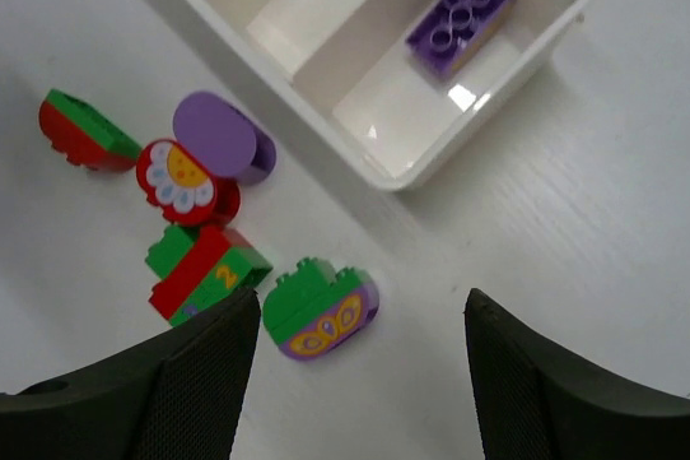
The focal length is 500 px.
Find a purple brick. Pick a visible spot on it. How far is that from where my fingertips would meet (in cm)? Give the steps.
Where the fingertips would meet: at (359, 300), depth: about 14.9 cm
Purple brick: at (462, 13), depth: about 28.8 cm
Ahead = object depth - fingertip depth = 28.8 - 14.9 = 13.9 cm
Right of the fingertips: about 5.4 cm
Down from the fingertips: about -15.0 cm
Distance = sqrt(ahead^2 + right^2 + down^2) = sqrt(13.9^2 + 5.4^2 + (-15.0)^2) = 21.2 cm
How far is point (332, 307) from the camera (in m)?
0.286
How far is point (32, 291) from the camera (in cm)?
36.2
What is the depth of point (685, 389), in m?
0.277
